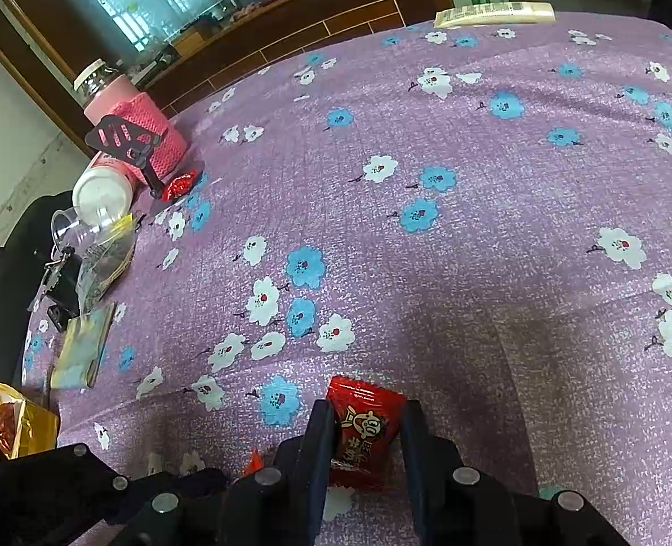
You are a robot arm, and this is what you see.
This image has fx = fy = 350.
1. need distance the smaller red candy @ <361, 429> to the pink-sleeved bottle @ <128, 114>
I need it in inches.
approx. 15.7 inches
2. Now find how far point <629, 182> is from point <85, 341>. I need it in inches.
approx. 16.8 inches
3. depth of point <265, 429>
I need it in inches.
approx. 5.5 inches
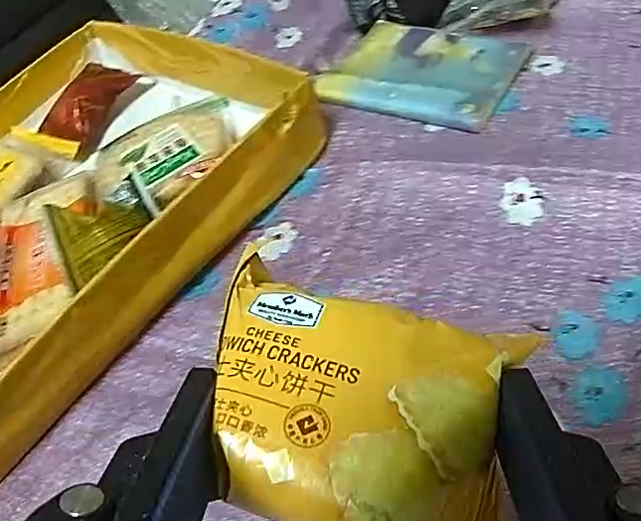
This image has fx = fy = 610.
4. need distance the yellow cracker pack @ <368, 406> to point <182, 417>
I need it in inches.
approx. 1.3 inches
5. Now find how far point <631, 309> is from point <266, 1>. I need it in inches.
approx. 12.9 inches
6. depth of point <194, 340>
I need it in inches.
approx. 9.9 inches
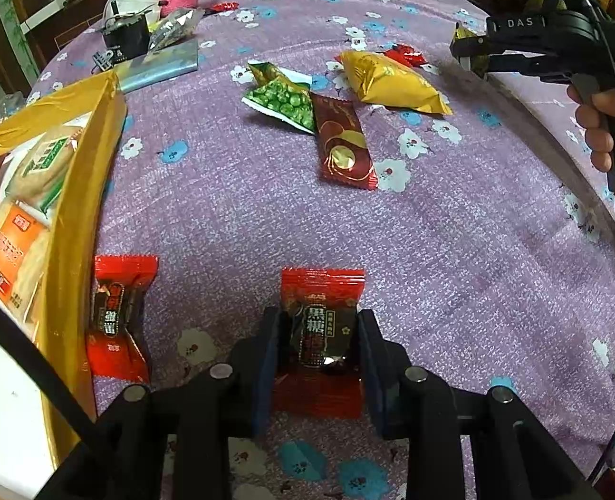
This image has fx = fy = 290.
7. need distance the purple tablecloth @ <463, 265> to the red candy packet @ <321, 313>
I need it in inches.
approx. 3.1 inches
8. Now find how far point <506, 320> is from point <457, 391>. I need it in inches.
approx. 2.9 inches
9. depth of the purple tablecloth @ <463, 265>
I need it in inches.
approx. 5.3 inches
